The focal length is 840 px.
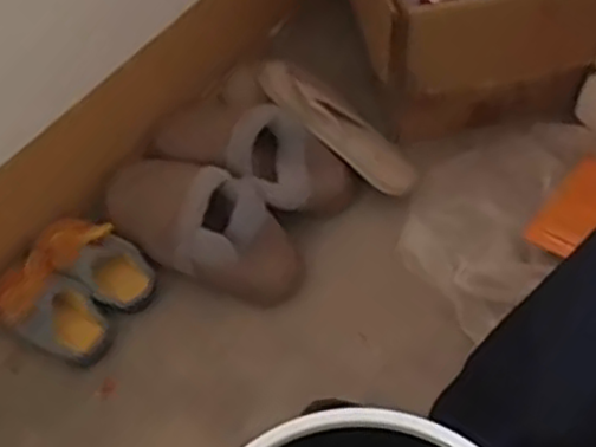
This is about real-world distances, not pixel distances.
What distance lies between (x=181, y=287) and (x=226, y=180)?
13.9 cm

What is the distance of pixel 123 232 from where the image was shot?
1024mm

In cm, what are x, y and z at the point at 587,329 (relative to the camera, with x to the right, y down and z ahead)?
(20.0, 7.3, 58.5)

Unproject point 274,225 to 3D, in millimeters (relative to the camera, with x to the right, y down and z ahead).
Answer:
(-28, 2, 1001)

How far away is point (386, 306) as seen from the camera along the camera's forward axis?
996 mm

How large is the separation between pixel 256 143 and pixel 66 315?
0.990 feet

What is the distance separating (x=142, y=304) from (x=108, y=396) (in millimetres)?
111

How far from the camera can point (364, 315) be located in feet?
3.24

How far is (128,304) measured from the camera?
0.98 m

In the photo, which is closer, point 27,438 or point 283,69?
point 27,438

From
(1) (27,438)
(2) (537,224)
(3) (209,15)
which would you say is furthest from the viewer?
(3) (209,15)

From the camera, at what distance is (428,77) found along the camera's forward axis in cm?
101.7

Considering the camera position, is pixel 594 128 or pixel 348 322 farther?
pixel 594 128

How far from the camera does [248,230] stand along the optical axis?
0.99 metres

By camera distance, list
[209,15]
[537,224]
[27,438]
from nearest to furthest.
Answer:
1. [27,438]
2. [537,224]
3. [209,15]

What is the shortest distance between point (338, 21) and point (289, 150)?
0.877ft

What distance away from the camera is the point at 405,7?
3.102ft

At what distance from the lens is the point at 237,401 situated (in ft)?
3.04

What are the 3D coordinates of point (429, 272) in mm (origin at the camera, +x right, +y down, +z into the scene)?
(160, 60, 1024)

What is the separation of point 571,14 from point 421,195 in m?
0.27

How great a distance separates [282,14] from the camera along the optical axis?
4.006 feet

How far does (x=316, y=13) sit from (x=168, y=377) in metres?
0.57

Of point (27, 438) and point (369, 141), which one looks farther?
point (369, 141)
